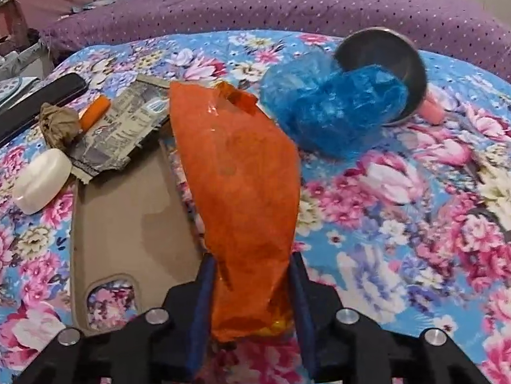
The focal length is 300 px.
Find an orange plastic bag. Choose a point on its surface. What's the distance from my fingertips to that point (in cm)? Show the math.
Where the fingertips would meet: at (252, 265), depth ~ 12.9 cm
Orange plastic bag: at (240, 163), depth ~ 12.7 cm
Ahead = object depth - fingertip depth = 12.7 - 12.9 = -0.2 cm
Right of the fingertips ~ -0.5 cm
Down from the fingertips ~ -4.5 cm
Distance = sqrt(ahead**2 + right**2 + down**2) = sqrt((-0.2)**2 + (-0.5)**2 + (-4.5)**2) = 4.5 cm
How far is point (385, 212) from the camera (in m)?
0.161
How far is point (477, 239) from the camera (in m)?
0.135
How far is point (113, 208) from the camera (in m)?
0.183
